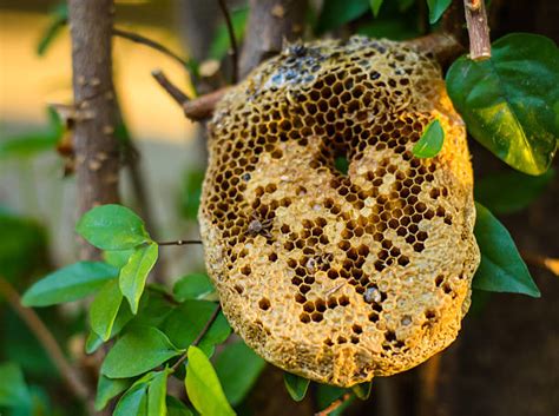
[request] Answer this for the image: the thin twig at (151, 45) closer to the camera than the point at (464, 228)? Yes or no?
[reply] No.
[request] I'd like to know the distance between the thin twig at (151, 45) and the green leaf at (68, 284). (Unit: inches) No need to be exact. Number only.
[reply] 4
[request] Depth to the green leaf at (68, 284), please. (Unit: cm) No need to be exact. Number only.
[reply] 39
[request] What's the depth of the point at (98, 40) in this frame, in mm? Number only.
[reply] 424
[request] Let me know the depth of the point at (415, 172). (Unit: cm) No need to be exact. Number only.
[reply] 35
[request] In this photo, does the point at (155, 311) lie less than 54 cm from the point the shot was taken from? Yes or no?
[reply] Yes.
